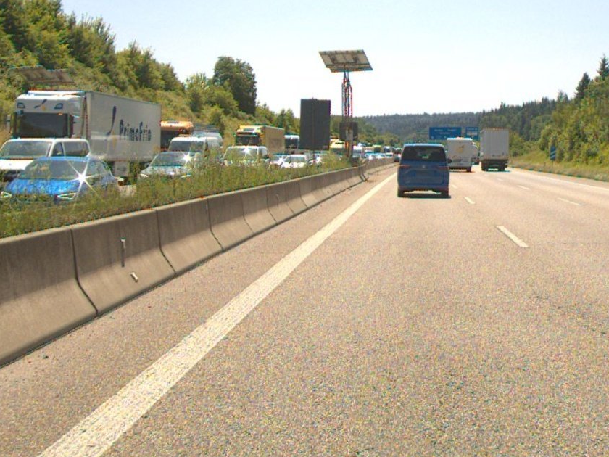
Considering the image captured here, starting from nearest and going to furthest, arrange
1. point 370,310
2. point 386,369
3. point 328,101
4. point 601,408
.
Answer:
point 601,408 < point 386,369 < point 370,310 < point 328,101

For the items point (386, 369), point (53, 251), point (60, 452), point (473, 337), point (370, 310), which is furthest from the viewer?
point (370, 310)

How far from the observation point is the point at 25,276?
31.6 ft

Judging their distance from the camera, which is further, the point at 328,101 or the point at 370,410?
the point at 328,101

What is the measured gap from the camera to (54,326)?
9.75m

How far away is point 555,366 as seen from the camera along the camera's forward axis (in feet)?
27.3

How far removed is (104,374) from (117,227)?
4572mm

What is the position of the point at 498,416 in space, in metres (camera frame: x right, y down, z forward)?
(1.13, 1.04, 6.79)

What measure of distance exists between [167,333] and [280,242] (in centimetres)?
966

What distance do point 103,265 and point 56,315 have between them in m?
2.02

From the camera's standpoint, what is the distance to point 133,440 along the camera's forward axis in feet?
21.0

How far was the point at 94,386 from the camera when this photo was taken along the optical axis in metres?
7.82

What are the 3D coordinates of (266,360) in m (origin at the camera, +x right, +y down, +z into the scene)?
(-0.27, 0.91, 8.67)

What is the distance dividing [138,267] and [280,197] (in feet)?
46.2

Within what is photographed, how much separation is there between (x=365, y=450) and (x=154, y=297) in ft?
21.6

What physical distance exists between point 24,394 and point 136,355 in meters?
1.43

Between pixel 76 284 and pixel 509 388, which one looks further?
pixel 76 284

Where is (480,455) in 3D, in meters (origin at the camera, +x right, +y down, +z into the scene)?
(0.90, 1.10, 5.99)

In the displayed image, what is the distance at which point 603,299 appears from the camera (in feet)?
39.6

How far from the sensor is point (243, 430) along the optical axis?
6.50m

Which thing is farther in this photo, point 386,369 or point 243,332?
point 243,332

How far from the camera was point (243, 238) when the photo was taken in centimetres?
1993

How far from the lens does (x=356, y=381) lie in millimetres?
7792
